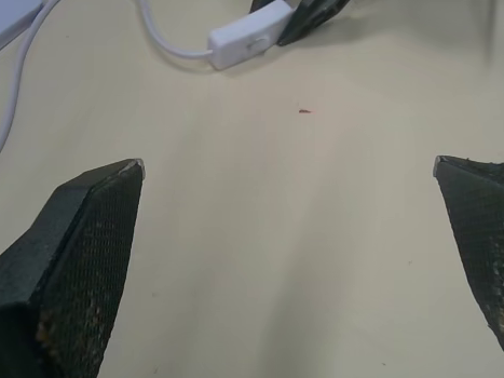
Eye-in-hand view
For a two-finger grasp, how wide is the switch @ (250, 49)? 2.4 cm
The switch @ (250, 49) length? 5.5 cm
